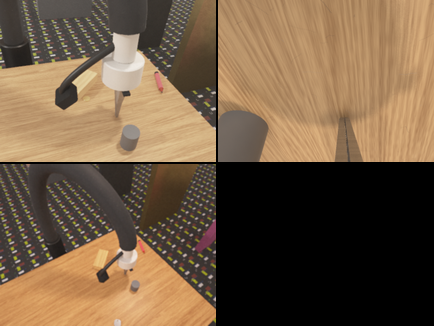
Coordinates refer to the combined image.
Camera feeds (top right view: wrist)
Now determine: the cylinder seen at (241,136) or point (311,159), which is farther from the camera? The more distant is point (311,159).
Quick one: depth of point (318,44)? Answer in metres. That's 0.089 m.
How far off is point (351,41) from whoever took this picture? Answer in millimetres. The depth is 88 mm.
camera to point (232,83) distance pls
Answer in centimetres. Approximately 10.6 cm.
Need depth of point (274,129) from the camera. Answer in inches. Roughly 5.4 in.
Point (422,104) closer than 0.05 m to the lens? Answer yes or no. No
